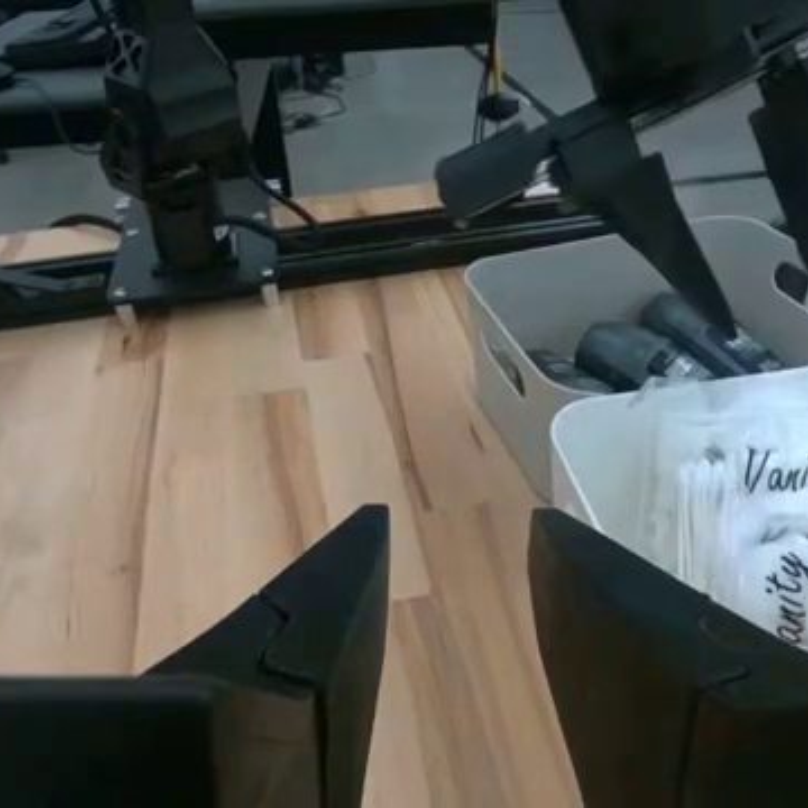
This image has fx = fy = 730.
Right or left: which way to slide the gripper toward the white bin at <562, 288>? Right.
200 mm forward along the gripper axis — would that still leave it short of the white bin at <562, 288>? (yes/no) Yes.
